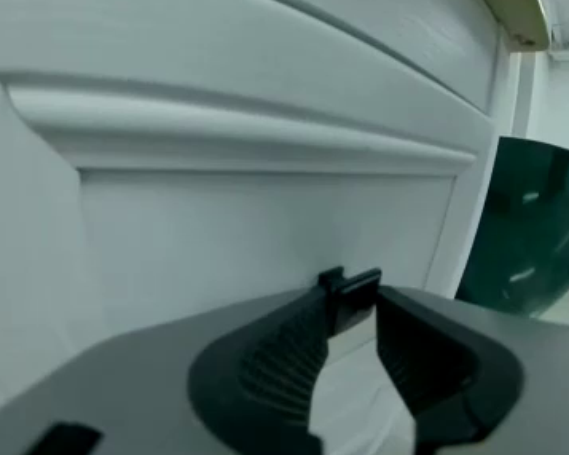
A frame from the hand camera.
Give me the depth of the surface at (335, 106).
It's roughly 8 cm from the lens.
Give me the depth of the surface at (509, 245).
It's roughly 52 cm from the lens.
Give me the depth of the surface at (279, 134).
It's roughly 8 cm from the lens.
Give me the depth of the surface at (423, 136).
It's roughly 10 cm from the lens.
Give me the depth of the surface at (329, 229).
It's roughly 11 cm from the lens.
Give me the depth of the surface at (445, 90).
It's roughly 10 cm from the lens.
